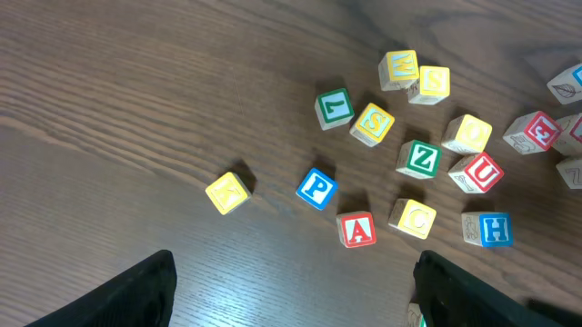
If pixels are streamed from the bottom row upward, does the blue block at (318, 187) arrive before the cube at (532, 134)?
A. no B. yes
B
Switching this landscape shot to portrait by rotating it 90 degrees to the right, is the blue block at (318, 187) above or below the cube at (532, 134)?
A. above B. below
A
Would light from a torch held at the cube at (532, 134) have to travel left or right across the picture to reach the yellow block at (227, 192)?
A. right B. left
B
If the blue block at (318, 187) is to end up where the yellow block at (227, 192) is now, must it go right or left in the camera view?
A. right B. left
B
